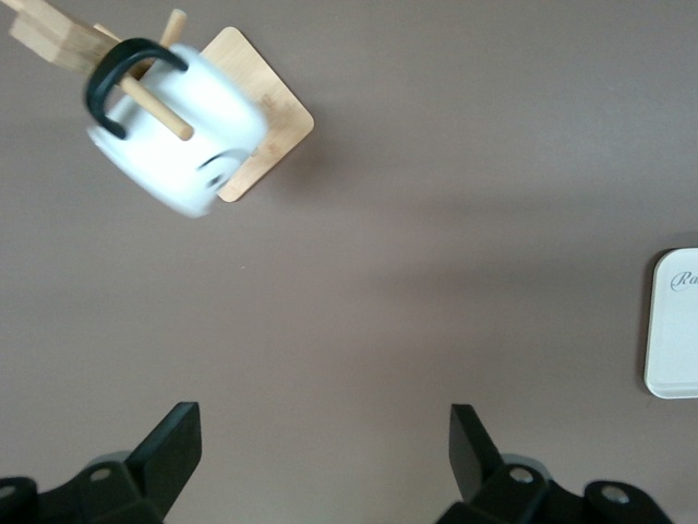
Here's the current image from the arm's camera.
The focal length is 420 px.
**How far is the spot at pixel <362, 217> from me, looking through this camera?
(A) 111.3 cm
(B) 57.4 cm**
B

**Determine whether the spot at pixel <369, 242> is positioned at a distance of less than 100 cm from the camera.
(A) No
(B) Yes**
B

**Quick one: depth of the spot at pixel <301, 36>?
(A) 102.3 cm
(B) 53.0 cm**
B

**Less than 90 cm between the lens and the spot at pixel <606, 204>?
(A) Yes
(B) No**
A

